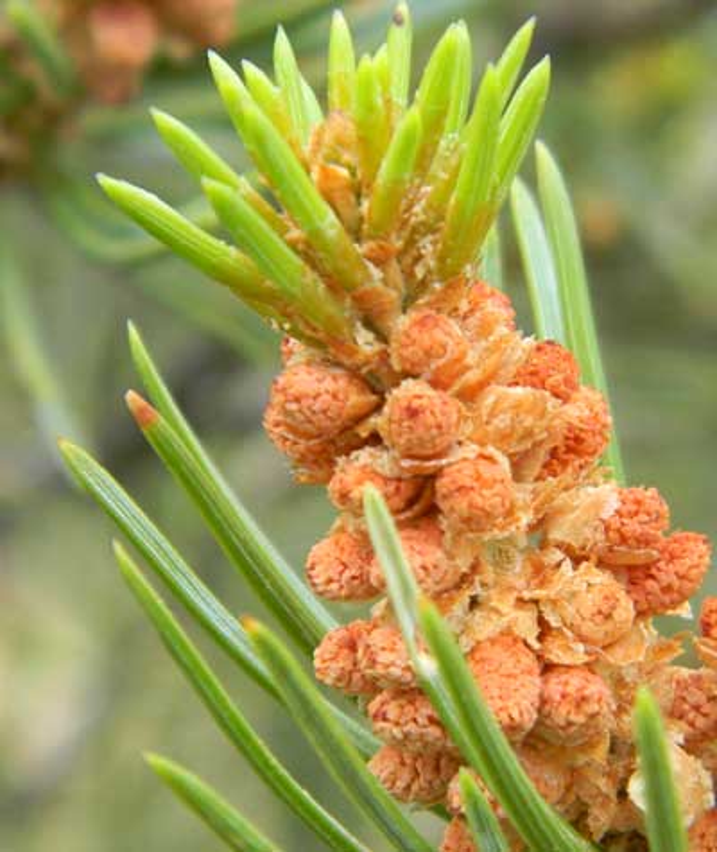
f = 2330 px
> How far away from the viewer does the surface at (x=456, y=255) sit?
Approx. 0.126 meters.
> Find the distance between the green pine needle seen at (x=572, y=284) and the camera.
Approx. 0.143 meters.
> What's the distance from my viewpoint to the pollen sac seen at (x=316, y=402)?
Approx. 0.125 meters.
> need distance the pollen sac seen at (x=316, y=402) to the surface at (x=456, y=255)
Approx. 0.011 meters.
> Looking at this photo, what's the depth of the surface at (x=466, y=395)?
Approx. 0.128 meters.
